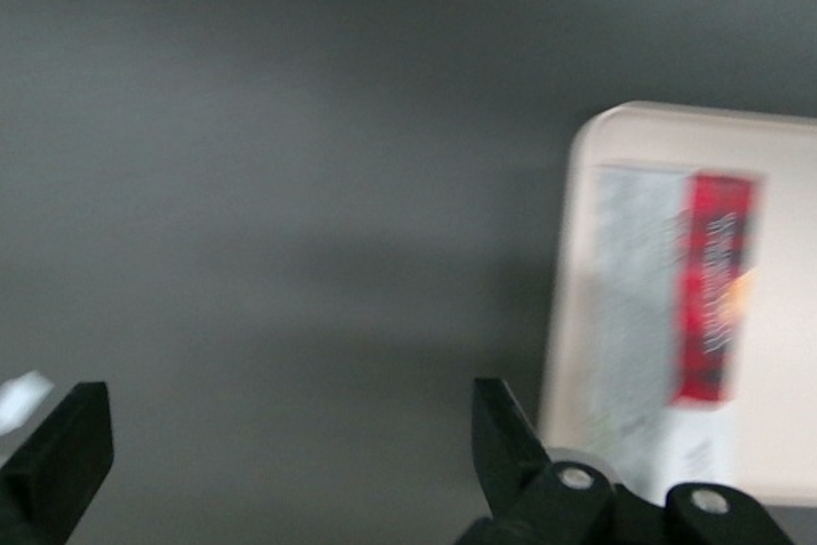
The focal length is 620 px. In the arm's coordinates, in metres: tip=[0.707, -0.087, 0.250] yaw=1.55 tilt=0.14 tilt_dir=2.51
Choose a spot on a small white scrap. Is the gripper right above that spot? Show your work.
Small white scrap: at (11, 401)
Going straight down, the gripper lands at: (282, 247)
Error right in the picture ≈ -0.173 m
Error up in the picture ≈ -0.097 m
Picture right, in the arm's axes = (cos(yaw), sin(yaw)) = (cos(1.55), sin(1.55)) = (0.021, 1.000)
Picture up, in the arm's axes = (-sin(yaw), cos(yaw)) = (-1.000, 0.021)
Move = error right · picture right + error up · picture up = -0.173 · (0.021, 1.000) + (-0.097) · (-1.000, 0.021) = (0.093, -0.175) m
Target = tip + move = (0.707, -0.087) + (0.093, -0.175) = (0.800, -0.262) m
Length of the move = √(0.093² + (-0.175)²) = 0.198 m
Lined up (within 0.02 m)? 0.198 ≥ 0.02, so no
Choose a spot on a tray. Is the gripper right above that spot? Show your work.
Tray: at (792, 138)
Going straight down, the gripper lands at: (282, 247)
Error right in the picture ≈ 0.352 m
Error up in the picture ≈ 0.068 m
Picture right, in the arm's axes = (cos(yaw), sin(yaw)) = (cos(1.55), sin(1.55)) = (0.021, 1.000)
Picture up, in the arm's axes = (-sin(yaw), cos(yaw)) = (-1.000, 0.021)
Move = error right · picture right + error up · picture up = 0.352 · (0.021, 1.000) + 0.068 · (-1.000, 0.021) = (-0.061, 0.353) m
Target = tip + move = (0.707, -0.087) + (-0.061, 0.353) = (0.646, 0.266) m
Length of the move = √((-0.061)² + 0.353²) = 0.358 m
Lined up (within 0.02 m)? 0.358 ≥ 0.02, so no
